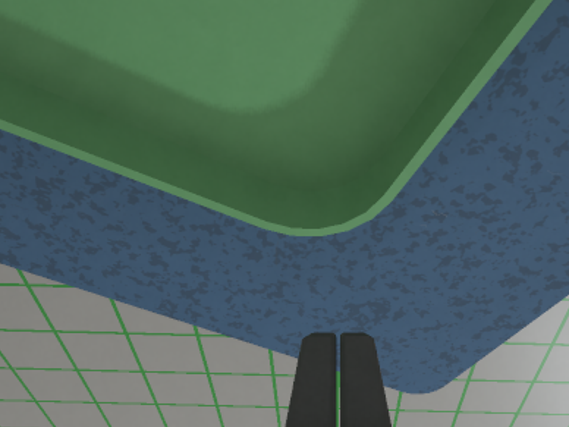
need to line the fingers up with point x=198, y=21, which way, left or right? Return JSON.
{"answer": "left"}
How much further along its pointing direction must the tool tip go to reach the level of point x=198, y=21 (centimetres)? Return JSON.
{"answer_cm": 9.4}
